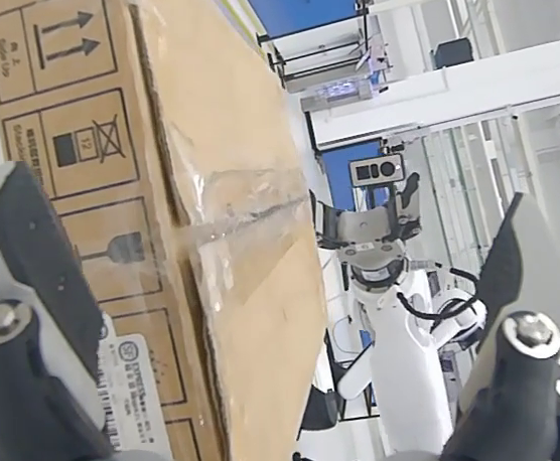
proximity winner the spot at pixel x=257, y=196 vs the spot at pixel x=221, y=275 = the spot at pixel x=221, y=275
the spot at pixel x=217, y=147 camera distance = 21.8cm
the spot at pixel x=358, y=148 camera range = 569.6cm
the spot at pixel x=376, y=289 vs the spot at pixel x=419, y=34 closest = the spot at pixel x=376, y=289
